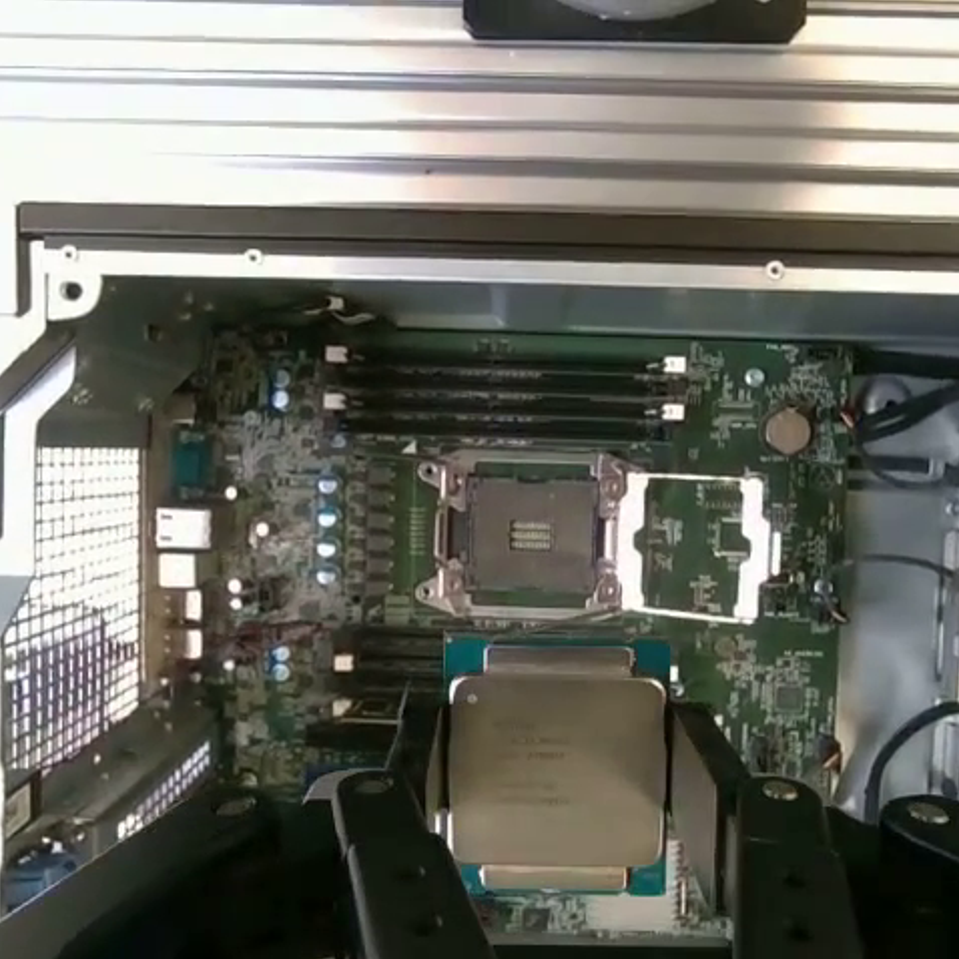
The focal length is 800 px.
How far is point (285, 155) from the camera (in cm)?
20.6
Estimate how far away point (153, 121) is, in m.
0.205
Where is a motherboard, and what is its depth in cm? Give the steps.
Location: (424, 490)
Endpoints: (217, 556), (841, 556)
Span in the image = 841 - 217 = 624 px
Real span: about 28.6 cm
Depth = focal length * real span / span in the image = 800 * 28.6 / 624 = 36.7 cm
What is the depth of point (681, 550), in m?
0.363
